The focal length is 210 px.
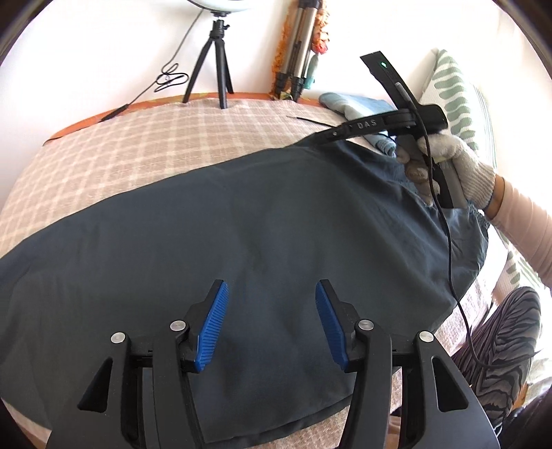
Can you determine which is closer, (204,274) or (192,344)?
(192,344)

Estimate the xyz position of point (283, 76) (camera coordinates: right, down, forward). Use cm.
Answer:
(2.5, -37.3, 41.9)

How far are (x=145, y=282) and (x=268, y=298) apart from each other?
0.323 feet

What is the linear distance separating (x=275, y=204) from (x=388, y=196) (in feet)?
0.532

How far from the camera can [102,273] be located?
5.36 inches

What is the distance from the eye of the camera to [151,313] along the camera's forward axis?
0.130m

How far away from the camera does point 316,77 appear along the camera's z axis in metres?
0.478

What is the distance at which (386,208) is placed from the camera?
24.6cm

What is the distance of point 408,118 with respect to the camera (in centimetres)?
16.5

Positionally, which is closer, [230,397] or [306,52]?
[230,397]

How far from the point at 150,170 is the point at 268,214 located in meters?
0.163

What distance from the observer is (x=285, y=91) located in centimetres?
43.9

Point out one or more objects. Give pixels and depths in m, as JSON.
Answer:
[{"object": "dark pants", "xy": [262, 221], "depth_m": 0.196}]

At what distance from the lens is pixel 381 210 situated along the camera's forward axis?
241 mm

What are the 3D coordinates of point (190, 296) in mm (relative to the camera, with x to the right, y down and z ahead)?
(-61, 49, 144)

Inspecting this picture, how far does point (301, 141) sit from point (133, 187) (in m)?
0.231

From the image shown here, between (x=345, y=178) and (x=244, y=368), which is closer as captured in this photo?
(x=244, y=368)

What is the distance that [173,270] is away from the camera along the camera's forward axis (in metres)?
0.153
